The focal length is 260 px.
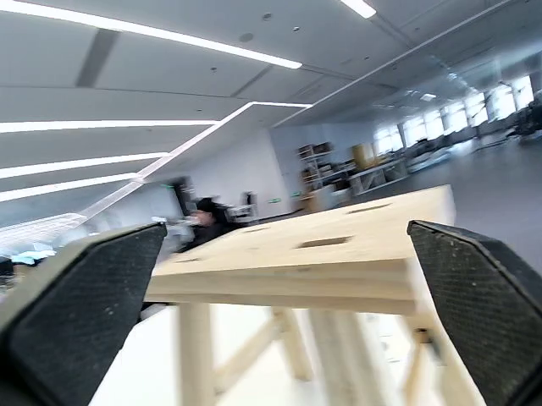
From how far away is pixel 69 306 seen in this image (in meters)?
0.06

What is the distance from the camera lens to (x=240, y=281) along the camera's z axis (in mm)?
162

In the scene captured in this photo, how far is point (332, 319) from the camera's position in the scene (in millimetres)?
181

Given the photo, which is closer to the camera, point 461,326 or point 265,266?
point 461,326

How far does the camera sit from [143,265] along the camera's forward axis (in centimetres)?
8.2

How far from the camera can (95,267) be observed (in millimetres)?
62

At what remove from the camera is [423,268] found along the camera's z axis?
0.09 metres

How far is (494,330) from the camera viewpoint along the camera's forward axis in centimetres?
5.8

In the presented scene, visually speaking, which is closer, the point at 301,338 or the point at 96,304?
the point at 96,304

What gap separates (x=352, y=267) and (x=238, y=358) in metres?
0.22

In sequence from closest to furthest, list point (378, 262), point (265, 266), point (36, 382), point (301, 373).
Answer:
point (36, 382) < point (378, 262) < point (265, 266) < point (301, 373)

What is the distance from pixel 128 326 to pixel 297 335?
0.31 metres

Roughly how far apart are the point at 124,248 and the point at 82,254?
0.01 metres

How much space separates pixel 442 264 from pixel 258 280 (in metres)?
0.10

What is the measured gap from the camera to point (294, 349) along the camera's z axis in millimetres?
347

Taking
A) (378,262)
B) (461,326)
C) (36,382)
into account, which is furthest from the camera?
(378,262)

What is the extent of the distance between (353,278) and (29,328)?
0.10 metres

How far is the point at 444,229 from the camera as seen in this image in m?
0.08

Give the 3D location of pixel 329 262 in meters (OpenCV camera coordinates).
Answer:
(0.023, 0.023, 0.121)

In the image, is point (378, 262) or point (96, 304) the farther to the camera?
point (378, 262)

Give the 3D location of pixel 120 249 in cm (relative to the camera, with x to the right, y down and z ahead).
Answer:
(-4.5, 1.0, 7.2)

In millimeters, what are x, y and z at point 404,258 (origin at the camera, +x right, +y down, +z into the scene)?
(49, 17, 103)
